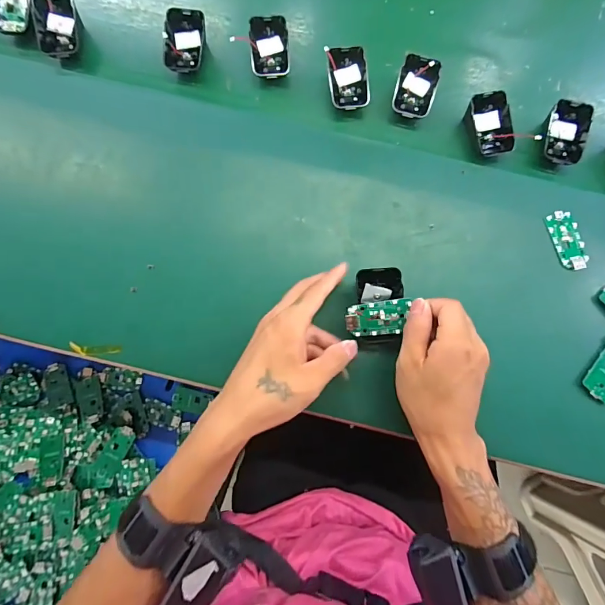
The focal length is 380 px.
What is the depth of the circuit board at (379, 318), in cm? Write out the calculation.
Endpoints: (345, 317), (408, 311)
Physical size ≈ 5.9 cm
Apparent size = √((408 - 345)² + (317 - 311)²) = 63 px
Distance = focal length · physical size / apparent size = 380 · 5.9 / 63 = 35.6 cm
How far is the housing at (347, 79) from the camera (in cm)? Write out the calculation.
Endpoints: (344, 47), (352, 111)
Physical size ≈ 7.5 cm
Apparent size = √((352 - 344)² + (111 - 47)²) = 64 px
Distance = focal length · physical size / apparent size = 380 · 7.5 / 64 = 44.5 cm
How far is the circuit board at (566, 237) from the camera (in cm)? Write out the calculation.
Endpoints: (555, 210), (578, 271)
Physical size ≈ 6.9 cm
Apparent size = √((578 - 555)² + (271 - 210)²) = 65 px
Distance = focal length · physical size / apparent size = 380 · 6.9 / 65 = 40.3 cm
